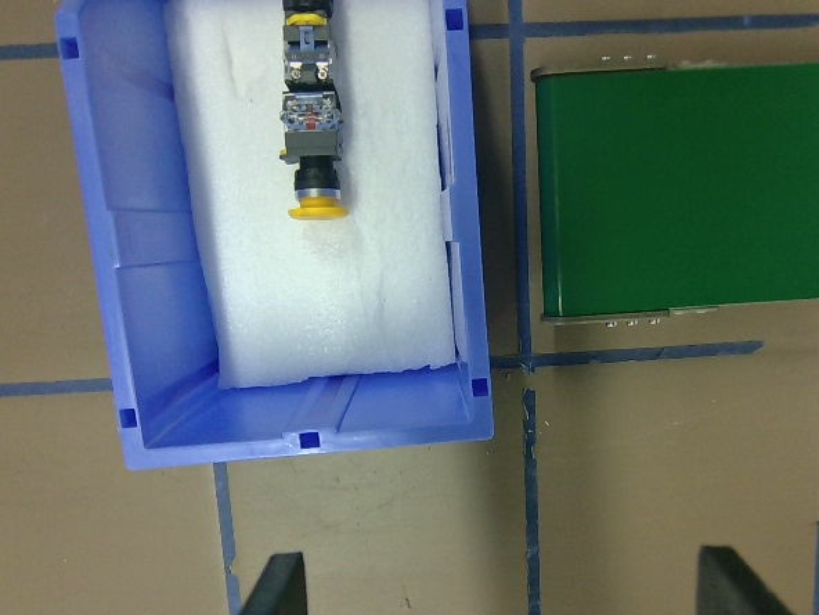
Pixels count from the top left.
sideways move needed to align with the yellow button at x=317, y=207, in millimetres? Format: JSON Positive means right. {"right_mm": -95}
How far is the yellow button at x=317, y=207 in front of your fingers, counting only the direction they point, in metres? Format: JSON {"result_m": 0.261}
